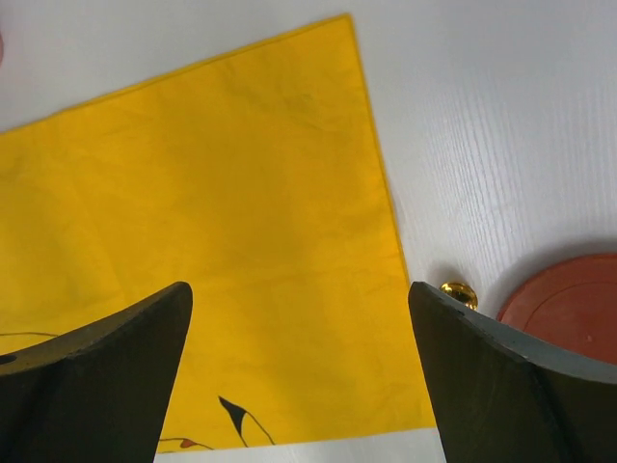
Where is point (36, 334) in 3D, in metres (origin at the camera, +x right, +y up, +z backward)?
(-0.306, -0.112, -0.420)

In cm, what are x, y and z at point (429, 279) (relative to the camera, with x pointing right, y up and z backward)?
(10.4, -3.8, -32.5)

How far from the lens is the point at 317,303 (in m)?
0.348

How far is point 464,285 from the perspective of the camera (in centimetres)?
31.4

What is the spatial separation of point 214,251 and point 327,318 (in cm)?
12.2

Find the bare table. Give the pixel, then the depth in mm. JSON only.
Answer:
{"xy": [482, 125], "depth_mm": 282}

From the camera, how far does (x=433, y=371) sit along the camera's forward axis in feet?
0.403

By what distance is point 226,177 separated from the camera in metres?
0.326

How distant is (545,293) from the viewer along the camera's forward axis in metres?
0.310

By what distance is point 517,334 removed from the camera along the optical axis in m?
0.092

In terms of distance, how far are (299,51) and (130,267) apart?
0.255 metres

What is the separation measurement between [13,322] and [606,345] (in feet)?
1.947

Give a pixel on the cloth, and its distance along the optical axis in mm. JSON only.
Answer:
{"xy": [212, 222], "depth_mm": 341}

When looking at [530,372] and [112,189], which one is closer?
[530,372]

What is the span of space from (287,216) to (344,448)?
0.259m

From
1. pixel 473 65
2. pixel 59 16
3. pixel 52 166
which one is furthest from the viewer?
pixel 52 166

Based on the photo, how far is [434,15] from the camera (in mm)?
265

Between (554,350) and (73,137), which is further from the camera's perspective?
(73,137)

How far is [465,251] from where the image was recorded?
1.026 feet
